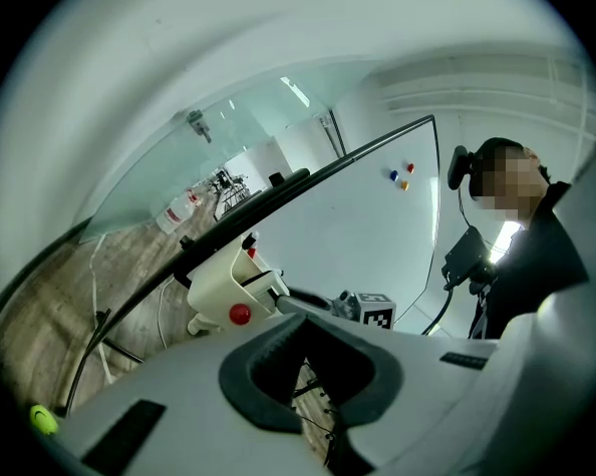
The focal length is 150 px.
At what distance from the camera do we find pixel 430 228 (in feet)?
1.89

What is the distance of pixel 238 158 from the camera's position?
2940mm

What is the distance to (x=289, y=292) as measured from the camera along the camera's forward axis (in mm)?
266

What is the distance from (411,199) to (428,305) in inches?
129.60

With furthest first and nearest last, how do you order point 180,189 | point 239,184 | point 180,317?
point 239,184
point 180,189
point 180,317

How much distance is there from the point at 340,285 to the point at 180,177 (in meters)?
1.23

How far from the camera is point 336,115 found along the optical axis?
146.3 cm

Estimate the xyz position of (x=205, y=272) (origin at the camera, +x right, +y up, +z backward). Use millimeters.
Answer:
(-145, -53, -215)

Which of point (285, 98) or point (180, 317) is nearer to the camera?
point (285, 98)

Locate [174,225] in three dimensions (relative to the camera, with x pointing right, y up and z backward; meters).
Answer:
(-1.341, 0.128, -1.385)

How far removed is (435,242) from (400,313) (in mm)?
534

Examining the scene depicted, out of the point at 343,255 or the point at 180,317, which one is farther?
the point at 180,317

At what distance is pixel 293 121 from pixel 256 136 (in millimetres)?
470

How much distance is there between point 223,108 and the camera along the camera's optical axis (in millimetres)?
594

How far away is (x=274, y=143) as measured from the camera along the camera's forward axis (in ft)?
10.03

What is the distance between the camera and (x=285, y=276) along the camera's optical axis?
339mm

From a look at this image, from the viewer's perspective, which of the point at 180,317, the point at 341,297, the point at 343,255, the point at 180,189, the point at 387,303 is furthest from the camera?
the point at 180,189

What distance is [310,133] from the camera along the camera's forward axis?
3134 mm

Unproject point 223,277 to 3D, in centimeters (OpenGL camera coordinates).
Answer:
(-9.8, -5.1, -18.4)

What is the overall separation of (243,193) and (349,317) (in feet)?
12.31

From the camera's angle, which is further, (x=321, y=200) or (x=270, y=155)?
(x=270, y=155)

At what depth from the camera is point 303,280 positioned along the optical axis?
36.5 cm

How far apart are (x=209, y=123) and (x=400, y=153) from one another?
0.89 metres
